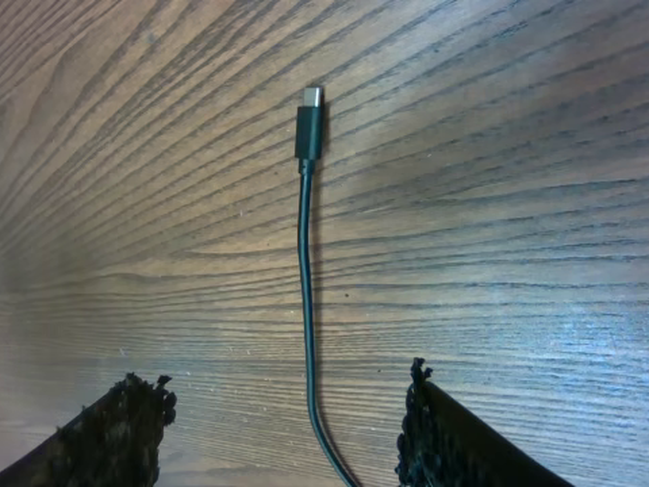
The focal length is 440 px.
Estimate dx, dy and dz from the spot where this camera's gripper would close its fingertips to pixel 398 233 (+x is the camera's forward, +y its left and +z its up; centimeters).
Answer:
(8.7, -3.8, 3.8)

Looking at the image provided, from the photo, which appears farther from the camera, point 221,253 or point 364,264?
point 221,253

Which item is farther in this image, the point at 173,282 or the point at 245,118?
the point at 173,282

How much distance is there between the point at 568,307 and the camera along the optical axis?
16.6cm

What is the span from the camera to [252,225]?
21.2 centimetres

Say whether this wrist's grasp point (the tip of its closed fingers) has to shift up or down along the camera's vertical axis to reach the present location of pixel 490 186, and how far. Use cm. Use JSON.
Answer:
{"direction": "up", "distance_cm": 5.5}

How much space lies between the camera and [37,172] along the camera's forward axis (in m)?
0.271

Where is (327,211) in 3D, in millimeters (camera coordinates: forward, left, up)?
(191, -1, 14)

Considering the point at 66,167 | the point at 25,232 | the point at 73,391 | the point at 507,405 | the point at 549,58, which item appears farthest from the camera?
the point at 73,391

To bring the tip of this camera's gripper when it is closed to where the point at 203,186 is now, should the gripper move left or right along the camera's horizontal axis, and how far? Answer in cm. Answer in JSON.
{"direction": "left", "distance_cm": 5.2}

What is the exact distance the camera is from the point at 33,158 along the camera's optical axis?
26.7cm

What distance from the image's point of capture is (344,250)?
0.644ft

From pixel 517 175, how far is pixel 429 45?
0.053 meters

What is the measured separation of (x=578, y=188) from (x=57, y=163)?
273 mm

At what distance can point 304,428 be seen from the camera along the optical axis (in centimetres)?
26.1

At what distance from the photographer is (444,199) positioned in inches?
6.61

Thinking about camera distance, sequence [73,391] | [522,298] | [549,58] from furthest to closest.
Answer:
[73,391] → [522,298] → [549,58]

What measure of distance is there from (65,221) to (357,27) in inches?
9.14

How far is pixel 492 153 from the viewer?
15.4 centimetres

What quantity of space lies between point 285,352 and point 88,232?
6.00 inches

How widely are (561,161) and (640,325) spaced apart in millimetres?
64

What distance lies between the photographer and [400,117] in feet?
0.530

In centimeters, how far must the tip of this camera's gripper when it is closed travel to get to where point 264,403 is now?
18.8

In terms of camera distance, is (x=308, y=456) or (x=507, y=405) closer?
(x=507, y=405)

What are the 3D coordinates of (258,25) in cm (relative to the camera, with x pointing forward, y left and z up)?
(16.9, 2.6, 8.5)

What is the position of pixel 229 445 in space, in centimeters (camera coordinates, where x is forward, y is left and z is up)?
(30.6, 6.8, -14.4)
